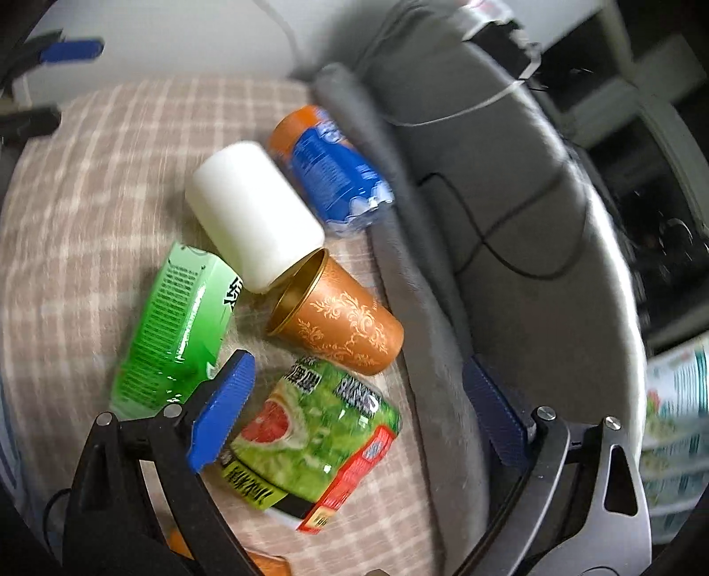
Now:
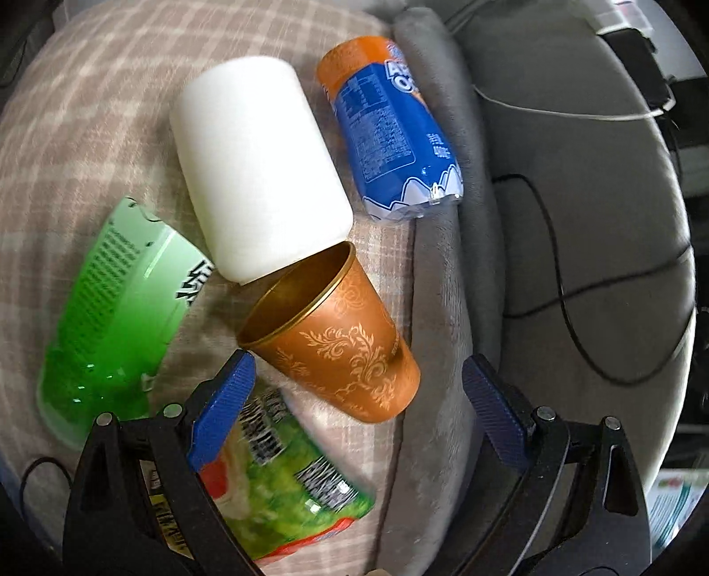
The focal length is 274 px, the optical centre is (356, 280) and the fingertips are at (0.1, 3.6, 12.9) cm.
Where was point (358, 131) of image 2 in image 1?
[312, 178]
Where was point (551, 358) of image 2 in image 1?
[497, 285]
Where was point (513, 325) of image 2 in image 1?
[462, 277]
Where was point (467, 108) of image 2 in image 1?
[383, 137]
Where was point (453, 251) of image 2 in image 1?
[400, 240]
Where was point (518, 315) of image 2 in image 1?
[462, 268]
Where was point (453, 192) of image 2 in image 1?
[385, 199]
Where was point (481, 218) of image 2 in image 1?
[413, 211]
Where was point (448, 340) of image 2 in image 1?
[417, 301]
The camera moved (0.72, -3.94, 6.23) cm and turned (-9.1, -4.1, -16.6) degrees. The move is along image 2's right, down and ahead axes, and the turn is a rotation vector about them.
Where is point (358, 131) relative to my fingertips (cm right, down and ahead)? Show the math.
Same point in image 1: (312, 178)
Lens distortion: too large to triangulate
Depth by eye ≈ 14.0 cm
Right of the camera ≈ 0.1 cm
Down from the camera ≈ -8.5 cm
From the fingertips = (right, down, depth) - fingertips = (0.1, -8.5, 14.0) - (0.1, 3.6, 12.9) = (0.0, -12.1, 1.1) cm
Is that point where the fingertips would close? no
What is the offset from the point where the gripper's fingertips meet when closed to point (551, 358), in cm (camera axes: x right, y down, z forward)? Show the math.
Same point in image 1: (497, 285)
Lens distortion: too large to triangulate
Depth by eye ≈ 13.6 cm
Right of the camera ≈ 12.4 cm
Down from the camera ≈ 5.0 cm
From the fingertips = (right, down, depth) - fingertips = (12.4, 5.0, 13.6) - (0.1, 3.6, 12.9) = (12.3, 1.4, 0.7) cm
Is that point where the fingertips would close? no
